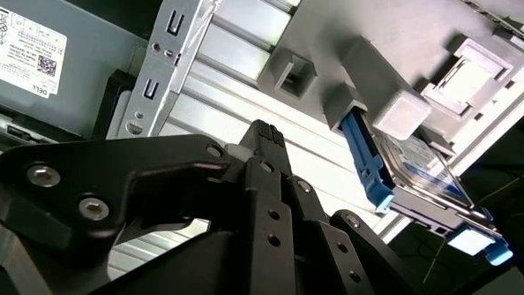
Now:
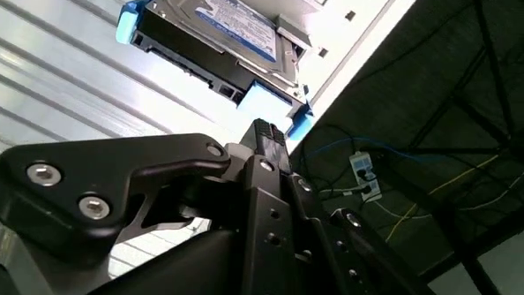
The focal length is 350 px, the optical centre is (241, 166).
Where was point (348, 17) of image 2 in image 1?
[476, 118]
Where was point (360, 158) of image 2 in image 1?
hidden
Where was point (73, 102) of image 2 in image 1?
hidden
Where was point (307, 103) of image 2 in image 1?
[501, 233]
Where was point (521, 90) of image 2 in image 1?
out of view
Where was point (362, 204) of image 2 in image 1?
hidden
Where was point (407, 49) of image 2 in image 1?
hidden
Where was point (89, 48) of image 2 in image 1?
hidden
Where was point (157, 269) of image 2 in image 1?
on the gripper
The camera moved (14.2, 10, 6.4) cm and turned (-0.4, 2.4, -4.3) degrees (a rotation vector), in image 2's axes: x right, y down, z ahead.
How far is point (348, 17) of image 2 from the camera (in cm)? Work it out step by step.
In image 1: (476, 118)
Lens distortion: small
Corrected for the turn = (476, 118) rotated by (0.4, -2.4, 4.3) degrees = (458, 134)
Disparity in y = 134 − 17 = 117 px
Pixels from centre = 134 − 166 = -32 px
Depth = (focal length × move down − pixels from centre × move ahead) ÷ disparity = (350 × 10 − (-32) × 6.4) ÷ 117 = (3500 − (-204.8)) ÷ 117 = 3704.8 ÷ 117 = 31.7 cm
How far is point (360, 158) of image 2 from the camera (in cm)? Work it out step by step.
In image 1: hidden, so can't triangulate
Estimated depth ≈ 132.6 cm
